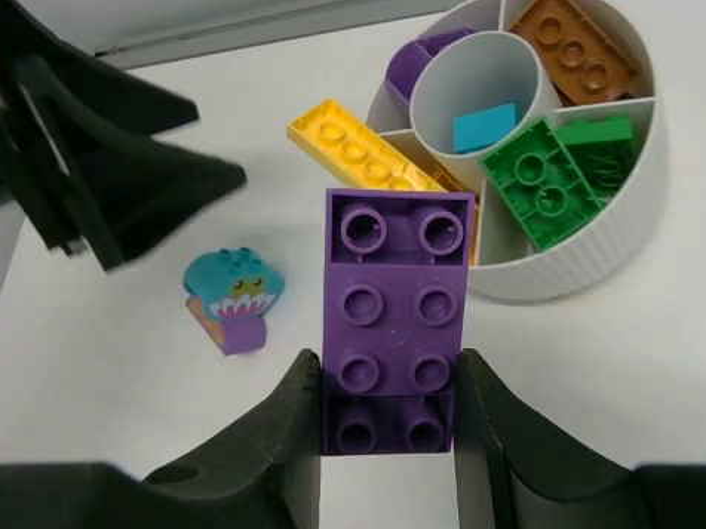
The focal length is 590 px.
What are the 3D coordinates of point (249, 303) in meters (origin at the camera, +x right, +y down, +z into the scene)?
(-0.074, 0.027, 0.423)

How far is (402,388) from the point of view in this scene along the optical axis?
0.448ft

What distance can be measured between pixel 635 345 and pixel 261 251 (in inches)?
11.08

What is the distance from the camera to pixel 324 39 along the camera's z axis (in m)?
0.497

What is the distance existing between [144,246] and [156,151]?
0.176ft

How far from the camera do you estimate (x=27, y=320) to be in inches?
24.14

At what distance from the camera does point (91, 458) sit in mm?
501

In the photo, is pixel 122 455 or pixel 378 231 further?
pixel 122 455

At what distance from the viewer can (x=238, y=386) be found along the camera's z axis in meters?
0.438

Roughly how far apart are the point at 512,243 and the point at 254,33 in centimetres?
40.5

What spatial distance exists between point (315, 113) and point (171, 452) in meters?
0.294

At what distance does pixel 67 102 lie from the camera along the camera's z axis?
0.226 m

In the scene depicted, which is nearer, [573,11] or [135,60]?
[573,11]

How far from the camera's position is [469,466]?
0.361ft

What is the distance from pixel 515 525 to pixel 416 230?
0.071 metres

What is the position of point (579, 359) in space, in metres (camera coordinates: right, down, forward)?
(0.124, 0.052, 0.311)

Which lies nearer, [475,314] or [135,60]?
[475,314]

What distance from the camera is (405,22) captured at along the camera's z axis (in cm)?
45.3

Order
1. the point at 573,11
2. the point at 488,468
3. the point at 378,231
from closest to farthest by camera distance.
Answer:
the point at 488,468, the point at 378,231, the point at 573,11

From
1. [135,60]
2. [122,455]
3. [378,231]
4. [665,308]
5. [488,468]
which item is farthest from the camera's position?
[135,60]

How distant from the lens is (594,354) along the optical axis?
0.307 metres

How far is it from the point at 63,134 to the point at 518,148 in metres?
0.180

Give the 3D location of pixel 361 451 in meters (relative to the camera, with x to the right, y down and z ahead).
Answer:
(0.002, 0.044, 0.137)
